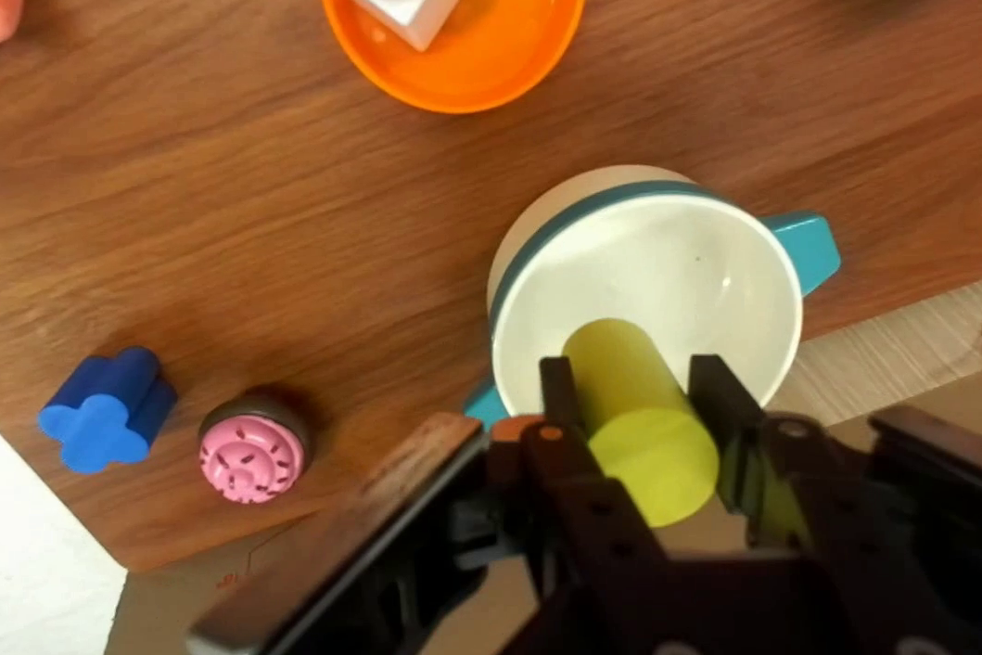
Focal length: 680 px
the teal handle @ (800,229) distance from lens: 10 inches
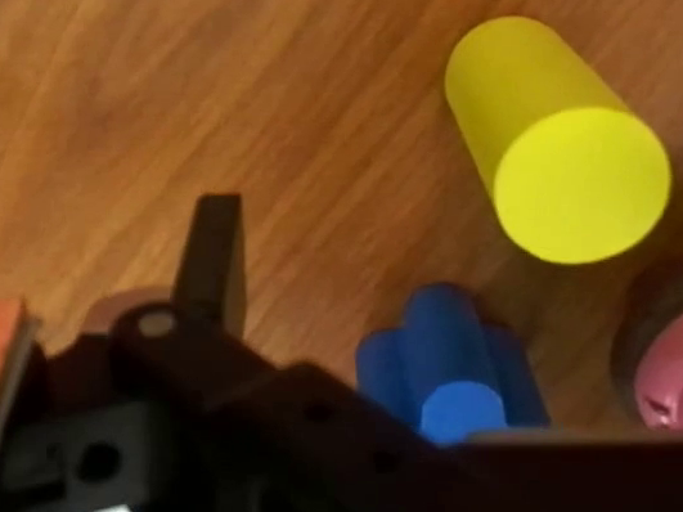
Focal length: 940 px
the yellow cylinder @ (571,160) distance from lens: 6 inches
